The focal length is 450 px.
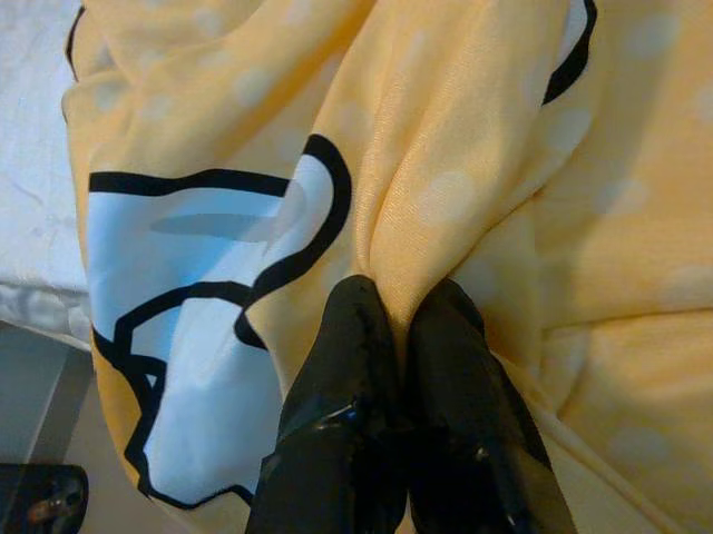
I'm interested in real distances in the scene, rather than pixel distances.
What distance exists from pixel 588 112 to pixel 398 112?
4.1cm

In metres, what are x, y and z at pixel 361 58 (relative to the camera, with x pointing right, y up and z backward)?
(0.002, 0.050, -0.110)

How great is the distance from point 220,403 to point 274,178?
0.064 m

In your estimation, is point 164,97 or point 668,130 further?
point 164,97

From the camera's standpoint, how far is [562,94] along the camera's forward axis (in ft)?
0.312

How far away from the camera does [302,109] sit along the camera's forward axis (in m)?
0.125

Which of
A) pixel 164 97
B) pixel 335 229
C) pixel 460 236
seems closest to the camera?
pixel 460 236

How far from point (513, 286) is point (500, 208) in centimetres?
1.7

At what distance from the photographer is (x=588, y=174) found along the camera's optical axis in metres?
0.098

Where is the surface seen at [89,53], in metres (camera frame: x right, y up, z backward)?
(-0.105, 0.084, -0.180)

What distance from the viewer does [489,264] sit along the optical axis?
0.303 feet

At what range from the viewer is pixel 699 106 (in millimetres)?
94

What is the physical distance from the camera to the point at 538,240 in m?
0.096

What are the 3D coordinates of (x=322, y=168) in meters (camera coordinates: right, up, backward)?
(-0.007, 0.023, -0.108)

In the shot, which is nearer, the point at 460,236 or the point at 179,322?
the point at 460,236

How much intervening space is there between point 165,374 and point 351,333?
10.0 cm

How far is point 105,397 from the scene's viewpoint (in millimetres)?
151

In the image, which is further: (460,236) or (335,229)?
(335,229)

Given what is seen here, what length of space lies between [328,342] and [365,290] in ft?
0.052

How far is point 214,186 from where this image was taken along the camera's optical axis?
5.27 inches

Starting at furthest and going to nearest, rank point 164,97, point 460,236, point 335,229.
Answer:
point 164,97 → point 335,229 → point 460,236

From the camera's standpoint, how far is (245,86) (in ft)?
0.405

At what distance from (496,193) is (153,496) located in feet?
0.438
